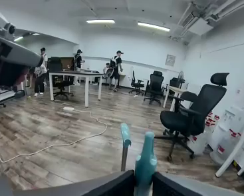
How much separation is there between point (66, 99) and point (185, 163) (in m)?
3.129

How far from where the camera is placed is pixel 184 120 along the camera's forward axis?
110.5 cm

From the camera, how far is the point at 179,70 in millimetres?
4709

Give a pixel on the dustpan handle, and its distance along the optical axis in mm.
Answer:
(125, 138), 313 mm

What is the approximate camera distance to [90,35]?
540.0 centimetres

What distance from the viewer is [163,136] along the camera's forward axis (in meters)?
1.246

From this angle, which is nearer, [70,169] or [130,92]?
[70,169]

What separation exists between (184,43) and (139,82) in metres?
3.129

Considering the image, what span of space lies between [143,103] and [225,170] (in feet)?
9.163

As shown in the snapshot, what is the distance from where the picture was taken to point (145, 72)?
17.026 feet

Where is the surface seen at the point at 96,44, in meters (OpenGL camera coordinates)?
(-1.404, 2.894, -5.439)

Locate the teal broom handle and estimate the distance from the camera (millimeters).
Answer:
(145,155), 87 millimeters

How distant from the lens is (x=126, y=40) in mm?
5043

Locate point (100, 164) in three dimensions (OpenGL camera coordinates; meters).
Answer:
(-0.248, -0.662, -0.896)

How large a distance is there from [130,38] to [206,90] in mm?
4856

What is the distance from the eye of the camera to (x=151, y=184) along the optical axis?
0.257ft

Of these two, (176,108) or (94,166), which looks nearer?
(94,166)

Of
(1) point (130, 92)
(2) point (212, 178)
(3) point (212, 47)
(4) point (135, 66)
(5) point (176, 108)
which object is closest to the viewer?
(2) point (212, 178)

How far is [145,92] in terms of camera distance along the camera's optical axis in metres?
4.682
